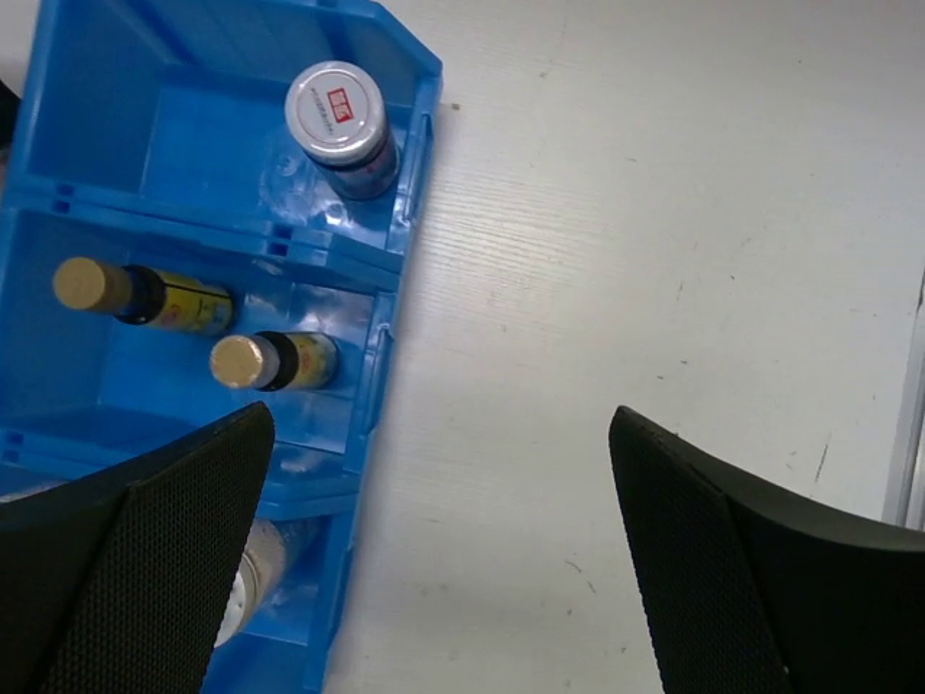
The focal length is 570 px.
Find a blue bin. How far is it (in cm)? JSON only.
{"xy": [159, 159], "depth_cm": 44.6}
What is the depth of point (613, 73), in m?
0.45
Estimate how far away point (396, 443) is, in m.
0.44
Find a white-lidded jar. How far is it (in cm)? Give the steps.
Pixel: (336, 104)
Edge pixels: (308, 155), (385, 104)
Apparent span = √((385 − 308)² + (155 − 104)²) = 92 px
Real span ≈ 5.7 cm
Depth = focal length × real span ÷ apparent span = 570 × 5.7 ÷ 92 = 35.3 cm
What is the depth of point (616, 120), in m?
0.45
